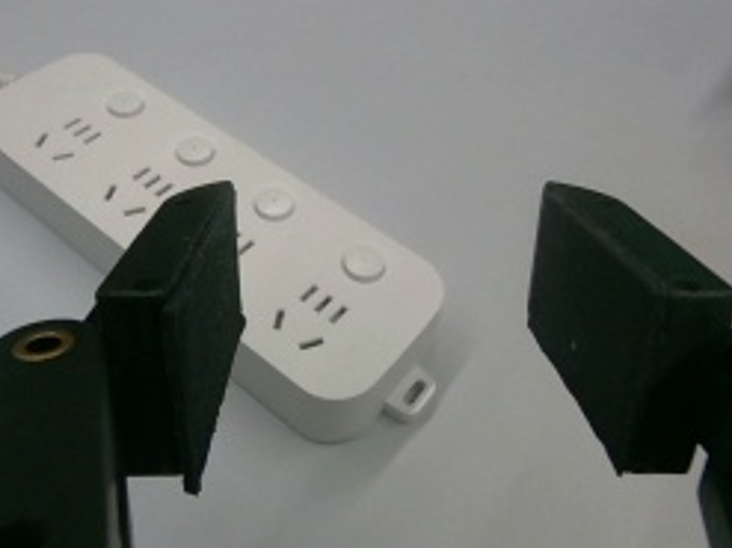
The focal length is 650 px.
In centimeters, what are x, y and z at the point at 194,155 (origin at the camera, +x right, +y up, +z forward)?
(-6.7, 4.6, 24.8)

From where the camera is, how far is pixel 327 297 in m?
0.216

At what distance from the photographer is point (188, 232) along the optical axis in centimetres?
9.2

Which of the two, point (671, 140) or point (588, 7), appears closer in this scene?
point (671, 140)

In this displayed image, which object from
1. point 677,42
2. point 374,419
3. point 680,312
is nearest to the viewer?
point 680,312

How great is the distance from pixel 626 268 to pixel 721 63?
370 millimetres

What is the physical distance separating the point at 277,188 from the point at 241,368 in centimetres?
7.0

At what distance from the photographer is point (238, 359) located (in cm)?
21.4

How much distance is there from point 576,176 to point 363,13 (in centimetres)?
16.5

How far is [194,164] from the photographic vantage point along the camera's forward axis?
9.75 inches

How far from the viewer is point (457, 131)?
32.5 centimetres

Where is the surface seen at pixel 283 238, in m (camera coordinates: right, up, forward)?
(-0.030, 0.013, 0.230)

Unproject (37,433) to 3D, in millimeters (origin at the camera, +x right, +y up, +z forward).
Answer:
(-31, -15, 60)

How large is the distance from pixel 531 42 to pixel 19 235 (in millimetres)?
296

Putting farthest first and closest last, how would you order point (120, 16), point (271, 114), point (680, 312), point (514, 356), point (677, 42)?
point (677, 42)
point (120, 16)
point (271, 114)
point (514, 356)
point (680, 312)

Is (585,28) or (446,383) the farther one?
(585,28)

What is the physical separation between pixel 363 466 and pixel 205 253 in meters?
0.145

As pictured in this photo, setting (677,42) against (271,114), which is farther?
(677,42)

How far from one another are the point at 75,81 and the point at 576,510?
0.258 meters

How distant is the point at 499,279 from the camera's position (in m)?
0.270

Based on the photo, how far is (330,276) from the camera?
22.2 cm

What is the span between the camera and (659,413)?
0.083m

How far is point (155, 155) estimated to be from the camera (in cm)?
24.8
